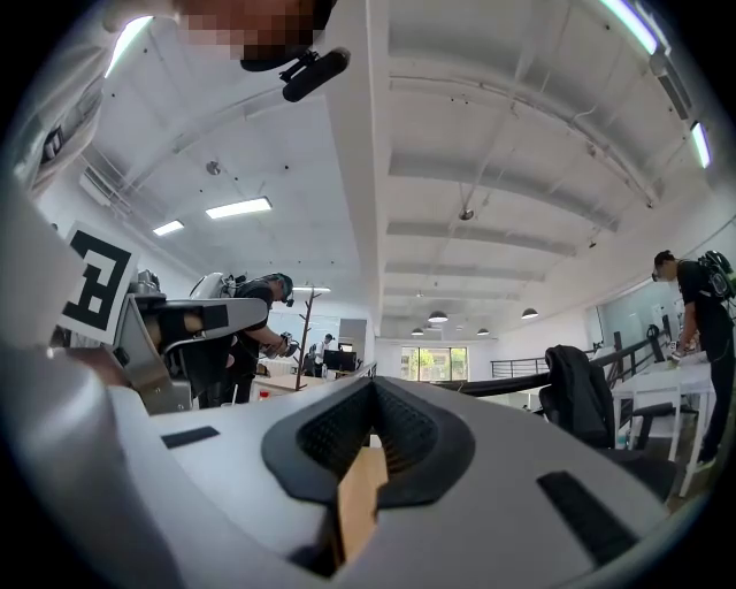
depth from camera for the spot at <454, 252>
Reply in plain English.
The depth of the spot at <454, 252> is 4009 mm.
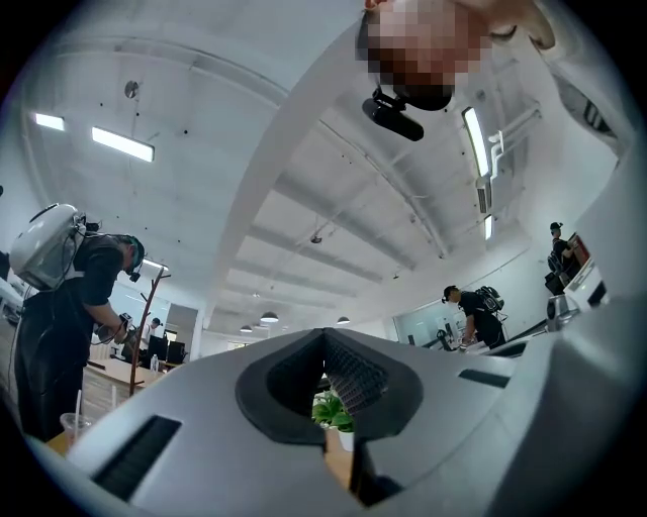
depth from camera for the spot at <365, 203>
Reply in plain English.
The depth of the spot at <365, 203> is 2853 mm.
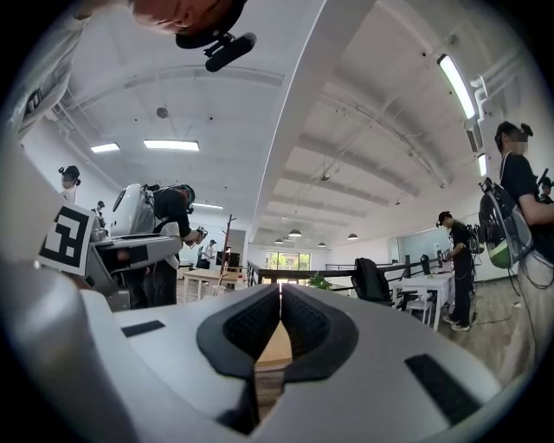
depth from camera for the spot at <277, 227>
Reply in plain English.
The depth of the spot at <277, 227> is 6500 mm.
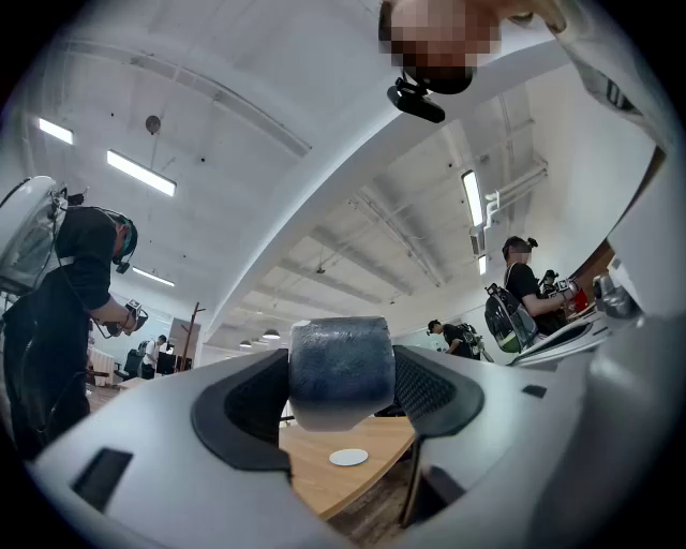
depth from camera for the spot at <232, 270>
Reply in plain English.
The depth of the spot at <232, 270> is 3986 mm.
